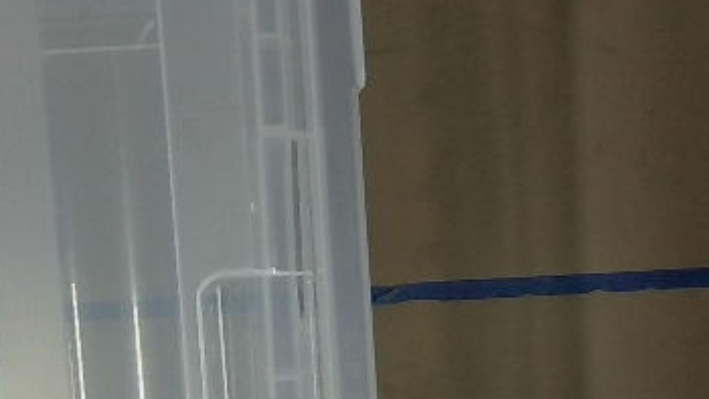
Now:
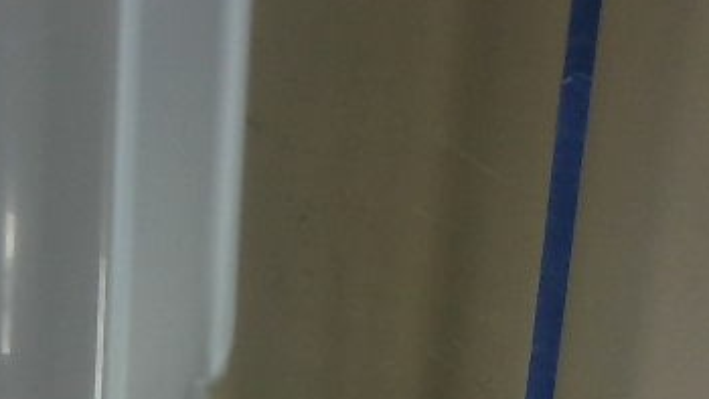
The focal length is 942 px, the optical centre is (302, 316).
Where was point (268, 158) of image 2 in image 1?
[624, 73]
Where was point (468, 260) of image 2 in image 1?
out of view
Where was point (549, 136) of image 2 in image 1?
out of view
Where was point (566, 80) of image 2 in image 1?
out of view
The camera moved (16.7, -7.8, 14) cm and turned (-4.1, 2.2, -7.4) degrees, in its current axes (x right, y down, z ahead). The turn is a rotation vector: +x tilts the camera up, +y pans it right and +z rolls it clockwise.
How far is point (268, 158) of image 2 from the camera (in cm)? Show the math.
Match in image 1: (624, 73)
Lens distortion: small
Corrected for the turn = (624, 73) rotated by (4.1, -2.2, 7.4) degrees = (623, 45)
Disparity in x = 623 - 268 = 355 px
Pixels from centre = 623 - 302 = 321 px
Depth = (focal length * move right - pixels from centre * move ahead) / disparity = (942 * 16.7 - 321 * 14) / 355 = (15731.4 - 4494) / 355 = 11237.4 / 355 = 31.7 cm
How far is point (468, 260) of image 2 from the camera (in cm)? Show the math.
Match in image 1: out of view, so can't triangulate
Depth by eye ~ 32.1 cm
